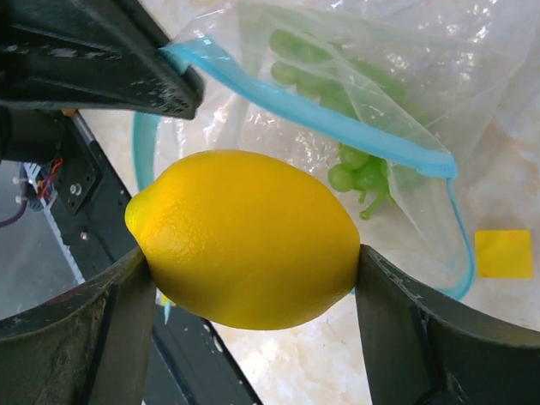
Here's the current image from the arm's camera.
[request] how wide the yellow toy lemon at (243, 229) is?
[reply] 6.4 cm
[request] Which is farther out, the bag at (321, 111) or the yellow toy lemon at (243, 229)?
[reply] the bag
